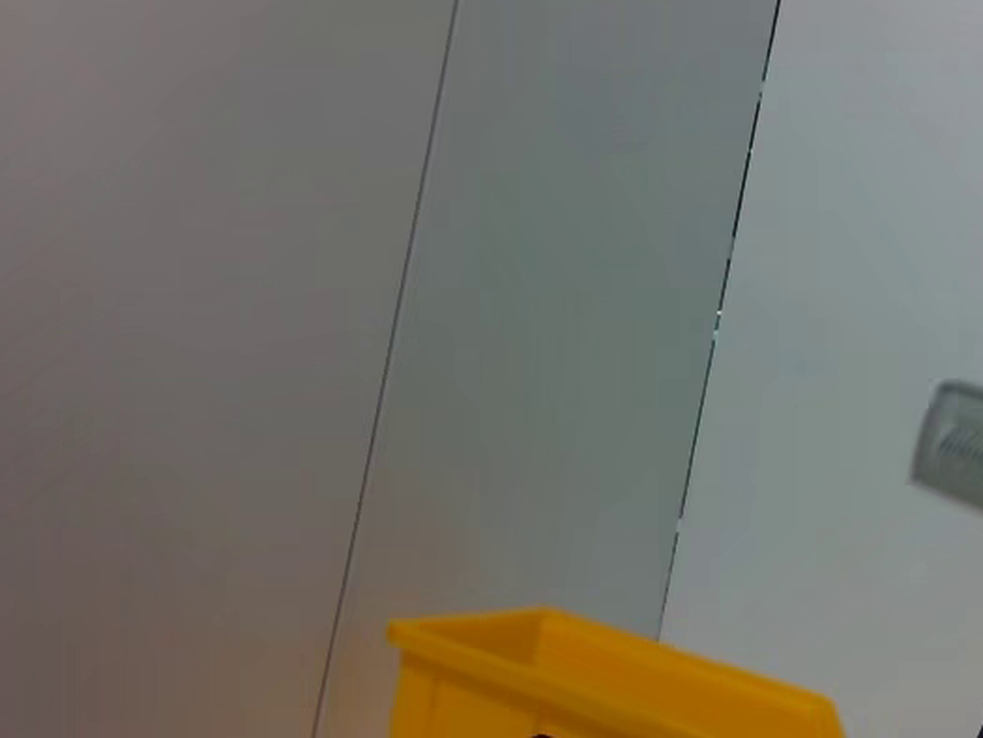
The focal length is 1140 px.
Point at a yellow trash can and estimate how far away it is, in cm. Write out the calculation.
Location: (489, 682)
Edges: (392, 718), (836, 718)
Size in the image = 836 − 392 = 444 px
Real size ≈ 22.0 cm
Distance from the camera = focal length × real size ÷ size in the image = 1140 × 22.0 ÷ 444 = 56.5 cm
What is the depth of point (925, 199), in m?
0.895
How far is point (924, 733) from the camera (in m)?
0.858
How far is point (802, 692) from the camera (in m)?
0.585
